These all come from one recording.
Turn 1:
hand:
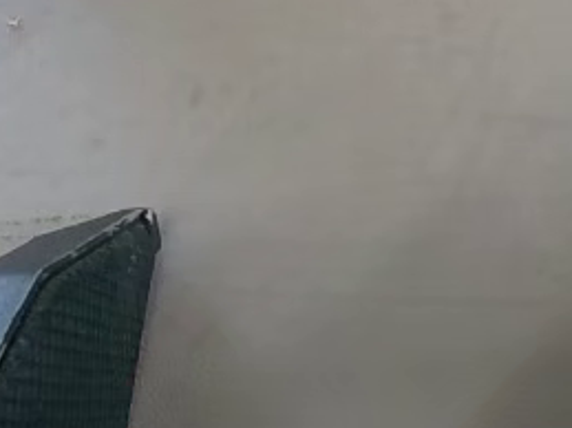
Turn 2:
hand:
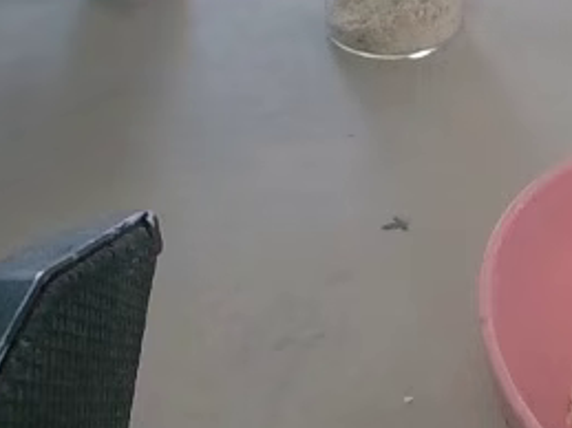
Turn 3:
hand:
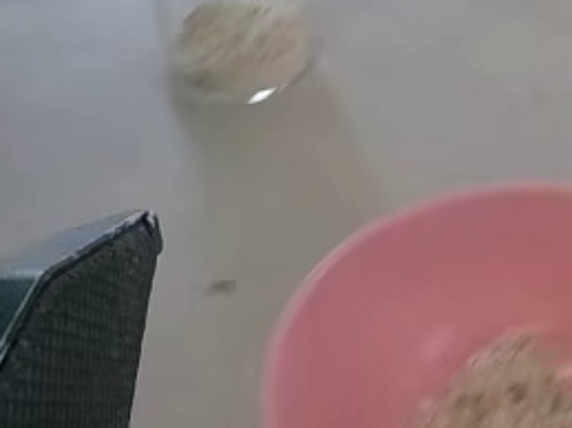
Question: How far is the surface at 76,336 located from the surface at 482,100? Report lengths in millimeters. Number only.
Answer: 302

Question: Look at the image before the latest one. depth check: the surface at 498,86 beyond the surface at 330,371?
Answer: yes

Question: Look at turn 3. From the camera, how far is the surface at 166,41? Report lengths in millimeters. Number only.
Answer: 381

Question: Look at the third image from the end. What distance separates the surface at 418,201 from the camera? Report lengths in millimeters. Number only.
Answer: 108

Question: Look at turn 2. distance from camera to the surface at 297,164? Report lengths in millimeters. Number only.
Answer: 340

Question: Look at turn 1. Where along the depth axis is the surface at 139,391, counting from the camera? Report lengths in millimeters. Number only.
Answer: 98

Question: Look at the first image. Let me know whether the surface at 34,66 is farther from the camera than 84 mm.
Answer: yes

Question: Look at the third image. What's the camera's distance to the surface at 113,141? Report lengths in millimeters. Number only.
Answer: 359

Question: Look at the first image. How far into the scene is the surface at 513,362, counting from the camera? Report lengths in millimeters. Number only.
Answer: 95

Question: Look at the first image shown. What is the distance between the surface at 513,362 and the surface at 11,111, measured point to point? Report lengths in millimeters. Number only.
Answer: 73

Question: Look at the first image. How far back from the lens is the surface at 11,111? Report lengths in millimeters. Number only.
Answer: 120

